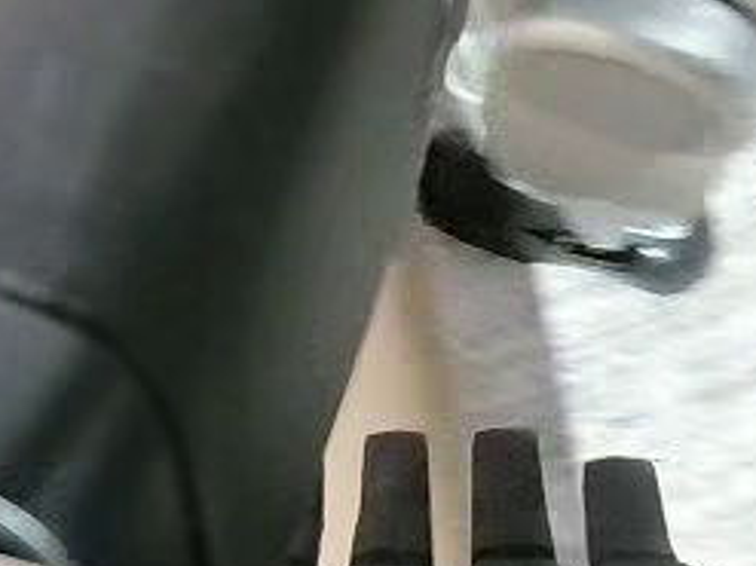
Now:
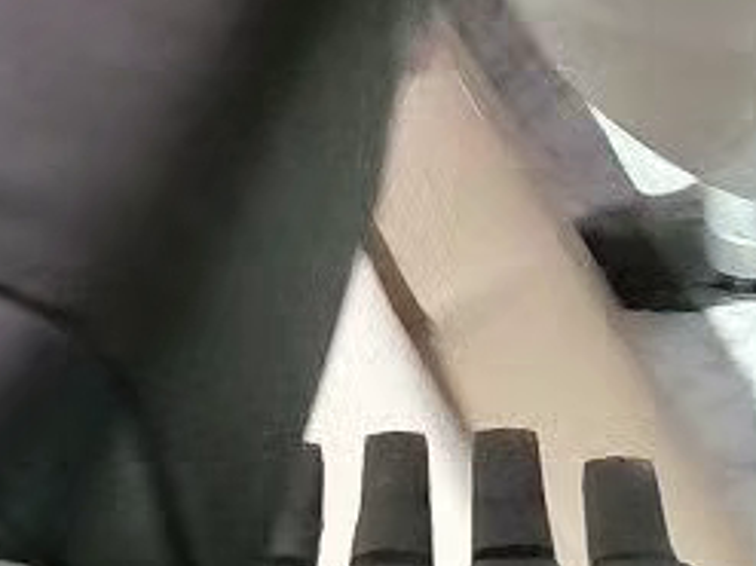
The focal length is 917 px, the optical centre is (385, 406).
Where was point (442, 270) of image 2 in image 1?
hidden
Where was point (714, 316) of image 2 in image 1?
[538, 276]
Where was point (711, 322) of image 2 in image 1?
[534, 281]
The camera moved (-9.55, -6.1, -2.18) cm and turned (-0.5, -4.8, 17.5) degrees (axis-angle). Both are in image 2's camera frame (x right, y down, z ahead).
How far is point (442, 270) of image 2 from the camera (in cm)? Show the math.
In image 1: hidden, so can't triangulate
Estimated depth: about 41.2 cm
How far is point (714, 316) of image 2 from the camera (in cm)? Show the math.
In image 1: (538, 276)
Lens distortion: small
With the camera's turn undone = (538, 276) rotated by (0.5, 4.8, -17.5) degrees = (569, 213)
Parallax in x = 569 - 714 = -145 px
Pixels from centre = 569 - 385 = 184 px
Depth = (focal length * move right - pixels from centre * move ahead) / parallax = (917 * (-9.55) - 184 * (-2.18)) / (-145) = (-8757.35 - (-401.12)) / (-145) = -8356.23 / (-145) = 57.6 cm
